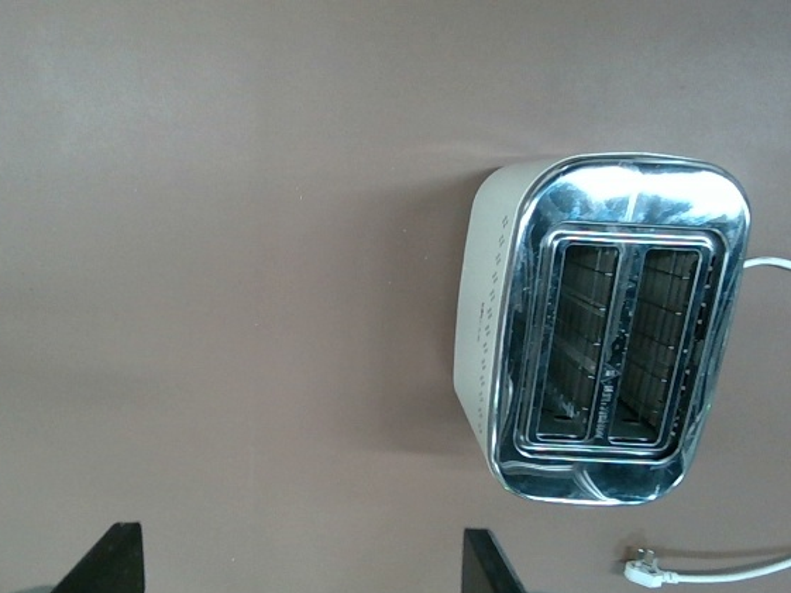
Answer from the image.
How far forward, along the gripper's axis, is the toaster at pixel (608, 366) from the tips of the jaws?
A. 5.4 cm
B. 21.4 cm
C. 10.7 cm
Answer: B
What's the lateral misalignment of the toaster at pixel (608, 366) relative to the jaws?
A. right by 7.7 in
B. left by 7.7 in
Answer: A
